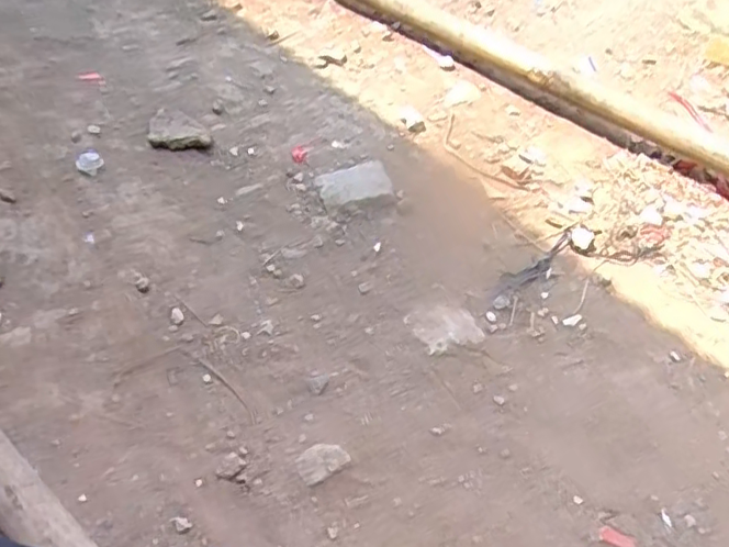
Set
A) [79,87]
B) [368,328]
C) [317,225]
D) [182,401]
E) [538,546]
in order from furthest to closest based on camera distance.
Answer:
[79,87], [317,225], [368,328], [182,401], [538,546]

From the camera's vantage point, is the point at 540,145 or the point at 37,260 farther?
the point at 540,145

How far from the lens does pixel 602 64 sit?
1.55 metres

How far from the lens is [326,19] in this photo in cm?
155.6

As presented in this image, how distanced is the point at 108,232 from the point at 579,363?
0.78 metres

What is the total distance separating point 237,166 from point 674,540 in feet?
2.97

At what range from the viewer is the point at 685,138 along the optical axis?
1238mm

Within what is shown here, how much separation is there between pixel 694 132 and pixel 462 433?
793 mm

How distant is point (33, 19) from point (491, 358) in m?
1.21

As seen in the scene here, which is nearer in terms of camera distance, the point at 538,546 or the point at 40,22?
the point at 538,546

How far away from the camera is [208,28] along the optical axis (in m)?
1.51

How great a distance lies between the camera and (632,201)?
1.24m

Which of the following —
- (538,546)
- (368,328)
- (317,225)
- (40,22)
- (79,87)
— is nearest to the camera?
(538,546)

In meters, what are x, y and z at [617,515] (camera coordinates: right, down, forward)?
(0.330, 0.316, 0.851)

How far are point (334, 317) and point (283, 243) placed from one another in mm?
164

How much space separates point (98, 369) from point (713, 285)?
100.6 centimetres

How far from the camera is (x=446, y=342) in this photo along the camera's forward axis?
996 millimetres

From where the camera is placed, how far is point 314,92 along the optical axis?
138.5 centimetres

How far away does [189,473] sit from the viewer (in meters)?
0.83

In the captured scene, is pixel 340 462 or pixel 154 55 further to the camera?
pixel 154 55

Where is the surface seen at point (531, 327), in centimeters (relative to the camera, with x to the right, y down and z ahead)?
(26.7, 8.7, 104.0)

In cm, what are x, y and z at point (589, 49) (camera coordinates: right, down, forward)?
(54.4, -54.1, 157.8)

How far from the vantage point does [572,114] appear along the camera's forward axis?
4.636 ft
